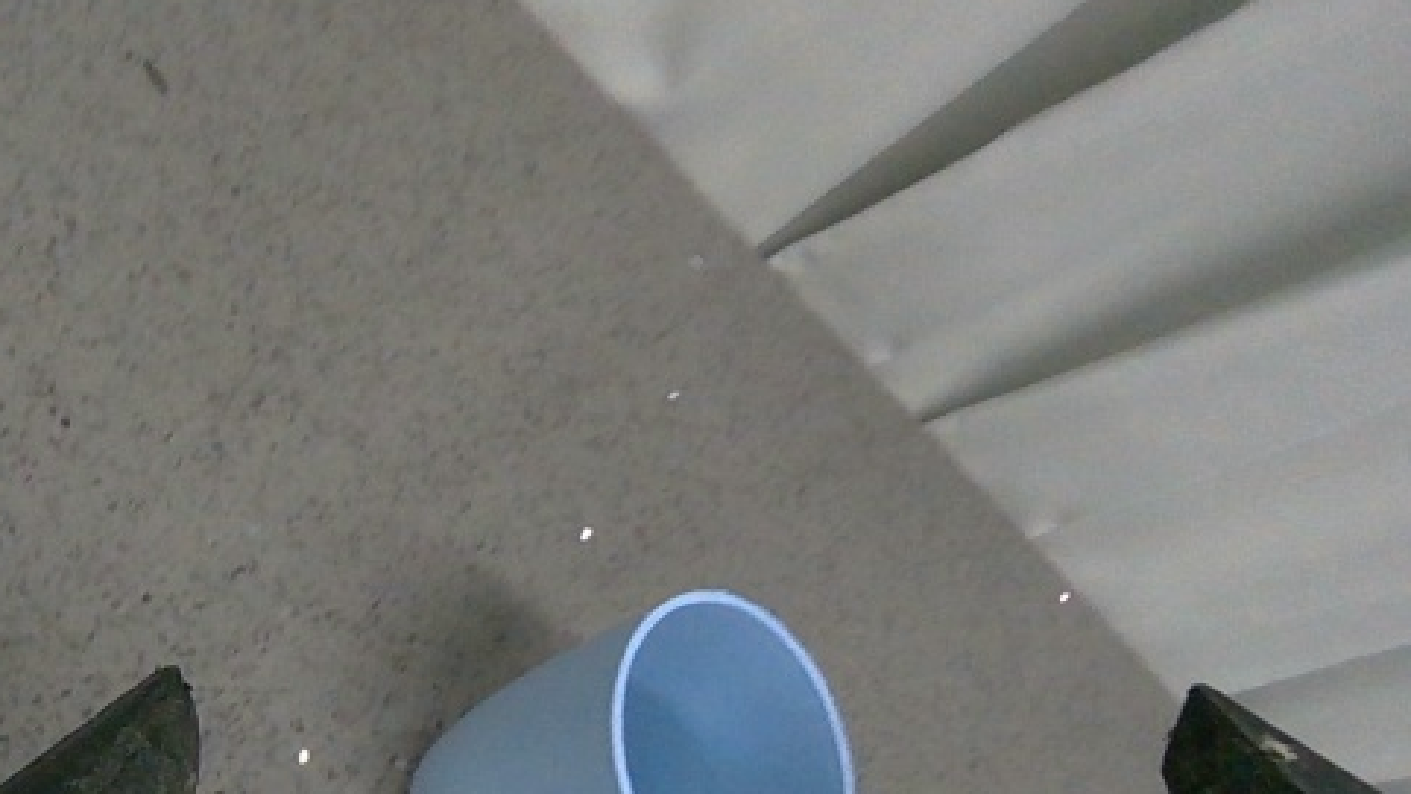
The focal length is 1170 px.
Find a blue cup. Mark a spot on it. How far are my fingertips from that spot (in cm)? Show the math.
Where the fingertips would meet: pixel (686, 721), depth ≈ 10.2 cm
Blue cup: pixel (660, 783), depth ≈ 32.4 cm
Ahead = object depth - fingertip depth = 32.4 - 10.2 = 22.2 cm
Right of the fingertips ≈ 1.5 cm
Down from the fingertips ≈ 5.8 cm
Straight-line distance = sqrt(ahead^2 + right^2 + down^2) = sqrt(22.2^2 + 1.5^2 + 5.8^2) = 23.0 cm
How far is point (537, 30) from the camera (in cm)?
50.3
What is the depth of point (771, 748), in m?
0.304
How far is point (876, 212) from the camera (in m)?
0.512
